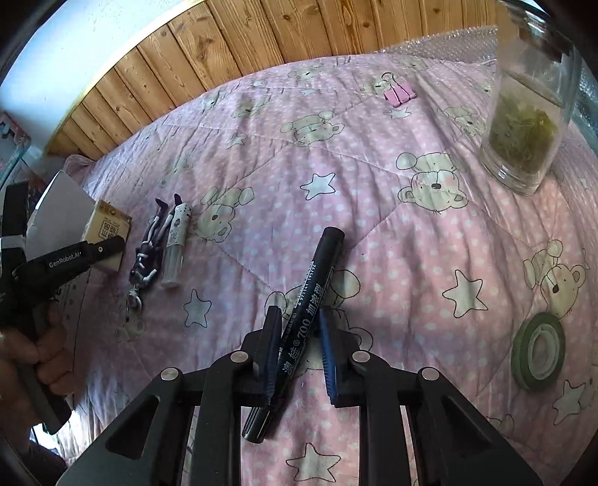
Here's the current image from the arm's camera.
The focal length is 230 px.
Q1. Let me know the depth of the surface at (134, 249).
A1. 204mm

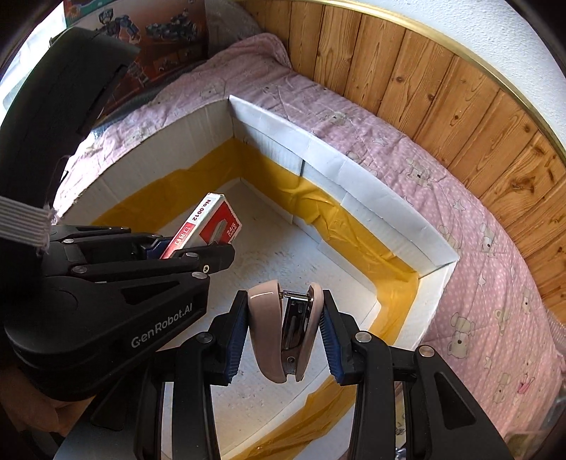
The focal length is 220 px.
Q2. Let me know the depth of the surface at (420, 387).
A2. 48mm

